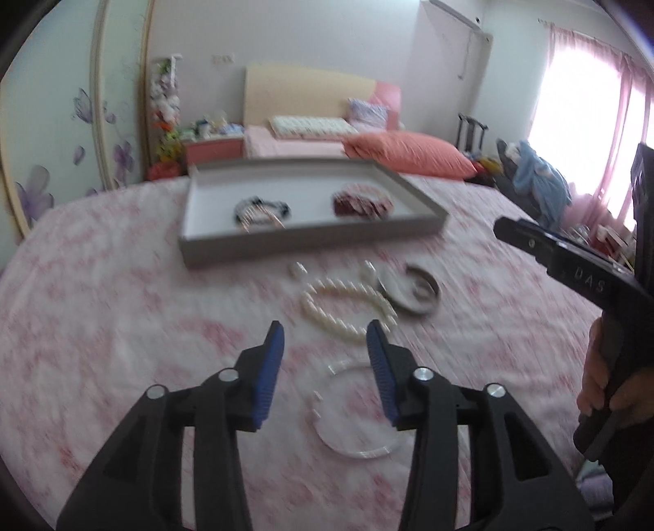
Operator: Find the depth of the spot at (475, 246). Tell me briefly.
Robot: 12.9 inches from the camera.
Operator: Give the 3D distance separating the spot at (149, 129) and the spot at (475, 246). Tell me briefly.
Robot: 89.7 inches or so.
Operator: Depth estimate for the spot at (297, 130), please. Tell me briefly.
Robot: Around 62.9 inches.
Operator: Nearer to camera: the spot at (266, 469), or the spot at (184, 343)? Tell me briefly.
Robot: The spot at (266, 469).
